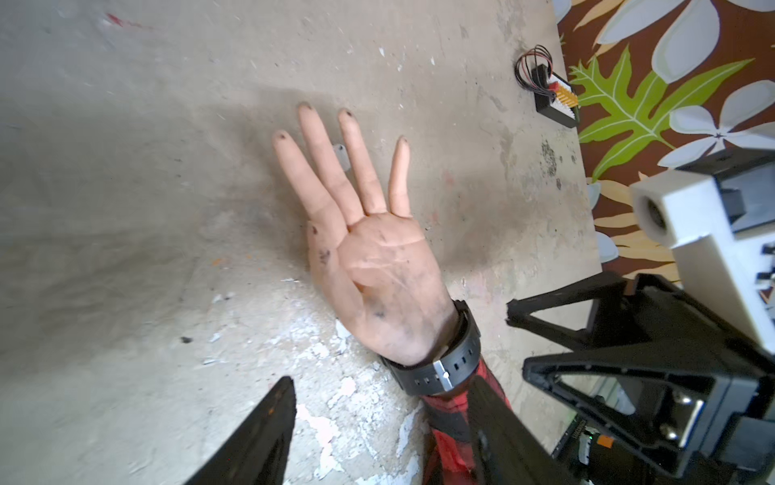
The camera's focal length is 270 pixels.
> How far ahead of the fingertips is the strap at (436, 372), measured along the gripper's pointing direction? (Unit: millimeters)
57 mm
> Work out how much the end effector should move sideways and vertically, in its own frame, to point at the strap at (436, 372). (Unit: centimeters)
right by 3.3 cm, then down by 6.3 cm
